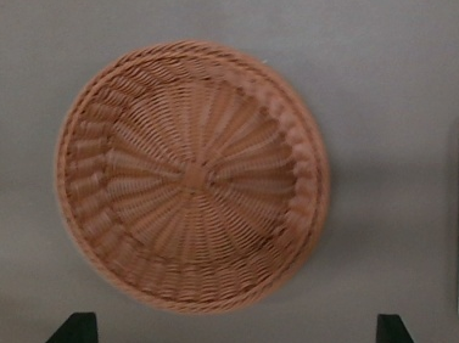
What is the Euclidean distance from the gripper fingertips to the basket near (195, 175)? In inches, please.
Measured at the fingertips, my distance to the basket near (195, 175) is 15 inches.
